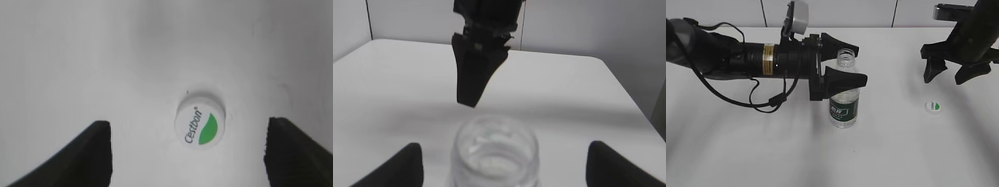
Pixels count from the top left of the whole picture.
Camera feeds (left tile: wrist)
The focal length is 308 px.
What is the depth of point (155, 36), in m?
0.186
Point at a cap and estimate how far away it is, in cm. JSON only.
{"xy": [201, 123], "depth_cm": 18.6}
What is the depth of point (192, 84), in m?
0.191
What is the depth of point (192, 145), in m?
0.188
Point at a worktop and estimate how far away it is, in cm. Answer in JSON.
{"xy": [85, 14], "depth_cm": 18.7}
